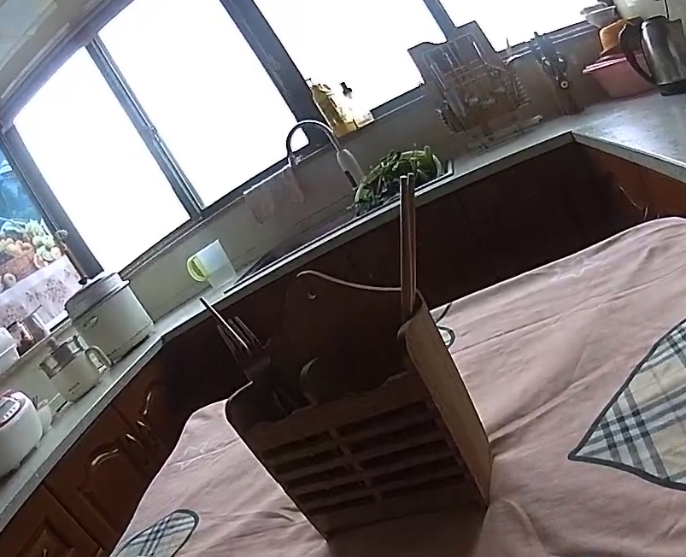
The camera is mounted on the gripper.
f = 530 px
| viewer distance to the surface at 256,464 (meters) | 0.57 |
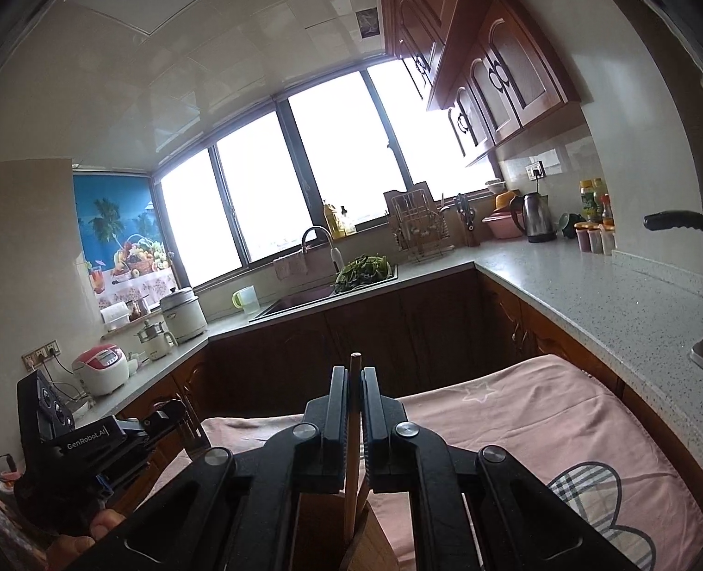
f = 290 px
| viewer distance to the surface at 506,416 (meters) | 0.35 |
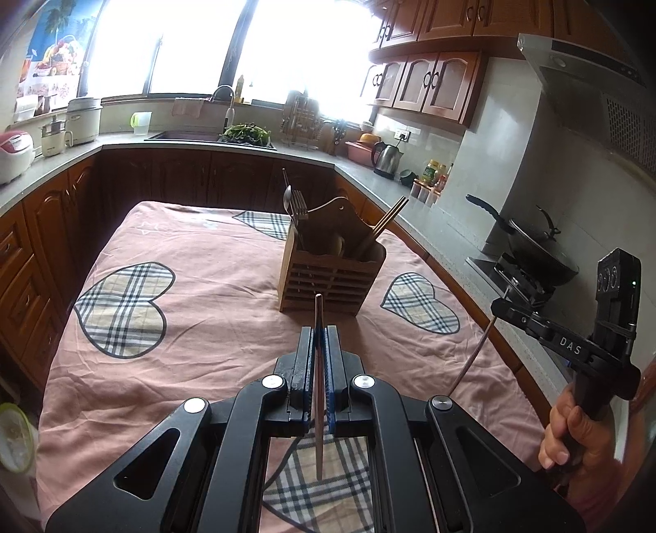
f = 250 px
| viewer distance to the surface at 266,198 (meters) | 1.46 |
